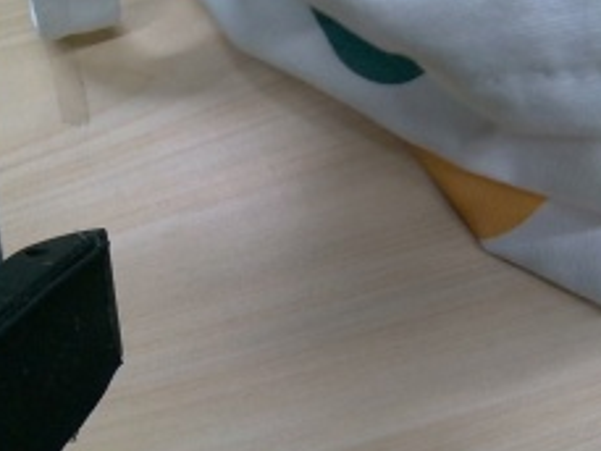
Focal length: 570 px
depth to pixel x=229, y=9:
7.0 inches
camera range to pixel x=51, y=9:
6.8 inches
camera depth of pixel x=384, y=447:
6.2 inches
